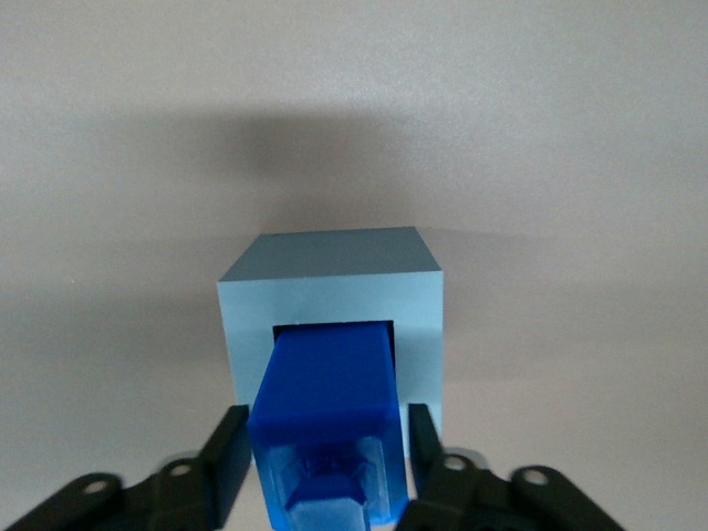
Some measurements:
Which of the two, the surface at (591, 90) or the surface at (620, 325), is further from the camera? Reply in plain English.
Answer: Seen from the camera, of the surface at (591, 90) and the surface at (620, 325) the further one is the surface at (620, 325).
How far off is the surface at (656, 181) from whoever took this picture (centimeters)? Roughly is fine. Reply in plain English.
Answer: From the look of it, the surface at (656, 181) is 24 cm from the camera.
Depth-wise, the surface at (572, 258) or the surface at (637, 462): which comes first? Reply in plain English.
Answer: In this photo, of the surface at (572, 258) and the surface at (637, 462), the one closer to the camera is the surface at (572, 258).
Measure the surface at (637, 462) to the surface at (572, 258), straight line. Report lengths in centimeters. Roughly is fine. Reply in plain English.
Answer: A string stretched from the surface at (637, 462) to the surface at (572, 258) would measure 16 cm.
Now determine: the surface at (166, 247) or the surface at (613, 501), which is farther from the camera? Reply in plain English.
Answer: Checking the surface at (166, 247) against the surface at (613, 501), the farther from the camera turns out to be the surface at (613, 501).
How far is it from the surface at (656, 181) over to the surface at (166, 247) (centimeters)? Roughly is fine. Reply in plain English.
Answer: Going straight from the surface at (656, 181) to the surface at (166, 247) covers 28 cm.
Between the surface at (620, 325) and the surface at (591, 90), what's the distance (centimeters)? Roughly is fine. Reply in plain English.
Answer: In the real scene, the surface at (620, 325) and the surface at (591, 90) are separated by 14 cm, point to point.
